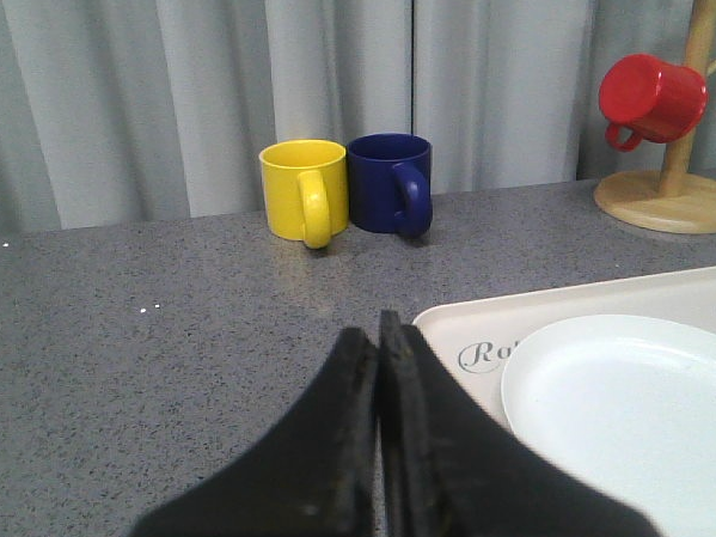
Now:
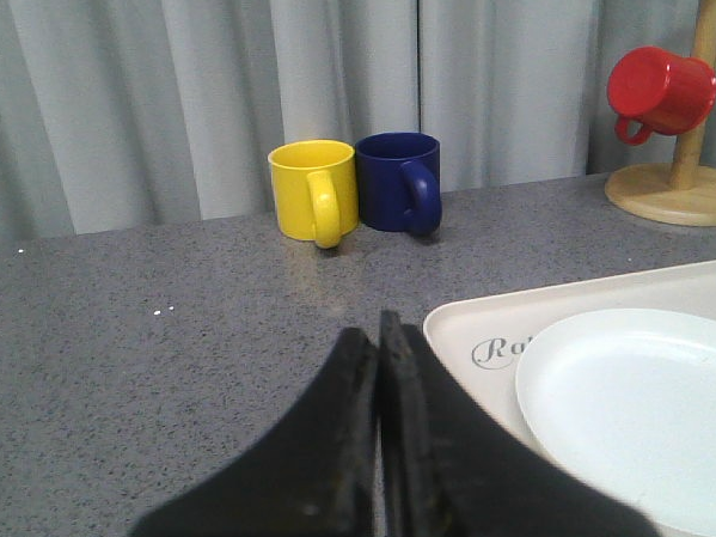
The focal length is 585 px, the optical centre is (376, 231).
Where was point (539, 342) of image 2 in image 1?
[526, 347]
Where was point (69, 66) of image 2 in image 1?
[59, 59]
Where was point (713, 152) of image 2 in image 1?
[701, 160]
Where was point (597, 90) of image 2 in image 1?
[588, 96]
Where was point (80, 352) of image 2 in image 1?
[63, 349]
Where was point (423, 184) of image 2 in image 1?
[414, 186]
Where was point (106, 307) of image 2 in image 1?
[91, 304]
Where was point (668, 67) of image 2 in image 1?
[660, 75]
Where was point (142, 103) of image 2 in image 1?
[133, 98]
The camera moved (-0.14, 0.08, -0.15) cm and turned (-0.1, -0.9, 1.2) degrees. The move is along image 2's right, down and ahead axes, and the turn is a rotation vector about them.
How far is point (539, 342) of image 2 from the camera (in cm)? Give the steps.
Same point in image 1: (526, 347)
Lens distortion: small
Corrected for the turn = (526, 347) rotated by (0.1, 0.9, -1.2) degrees = (538, 343)
Parallax in x = 538 - 539 = -1 px, too small to triangulate
Depth by eye ≈ 40.1 cm
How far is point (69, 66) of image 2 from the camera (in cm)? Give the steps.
Same point in image 1: (59, 59)
Lens distortion: small
Corrected for the turn = (59, 59) rotated by (0.1, 0.9, -1.2) degrees = (67, 66)
Parallax in x = 67 - 69 = -2 px, too small to triangulate
Depth by eye ≈ 57.8 cm
